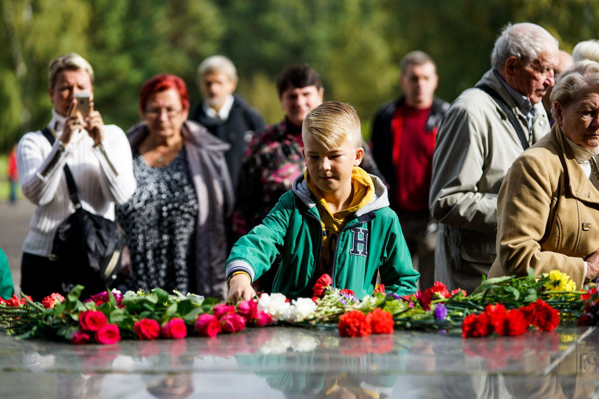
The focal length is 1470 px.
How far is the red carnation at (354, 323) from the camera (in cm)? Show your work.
Opposite edges: (337, 326), (370, 326)
Physical size ≈ 11.8 cm
Size in pixels = 370 - 337 = 33 px
Distance from the camera = focal length · physical size / size in pixels = 1470 · 11.8 / 33 = 525.6 cm
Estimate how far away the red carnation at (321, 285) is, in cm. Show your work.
Opposite edges: (328, 275), (313, 296)
Physical size ≈ 10.8 cm
Size in pixels = √((328 - 313)² + (296 - 275)²) = 26 px
Distance from the camera = focal length · physical size / size in pixels = 1470 · 10.8 / 26 = 610.6 cm
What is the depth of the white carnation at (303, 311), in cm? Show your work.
Opposite edges: (290, 307), (316, 307)
Physical size ≈ 10.0 cm
Size in pixels = 316 - 290 = 26 px
Distance from the camera = focal length · physical size / size in pixels = 1470 · 10.0 / 26 = 565.4 cm
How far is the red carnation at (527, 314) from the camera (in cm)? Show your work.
Opposite edges: (531, 303), (531, 324)
Physical size ≈ 7.6 cm
Size in pixels = 324 - 303 = 21 px
Distance from the camera = focal length · physical size / size in pixels = 1470 · 7.6 / 21 = 532.0 cm
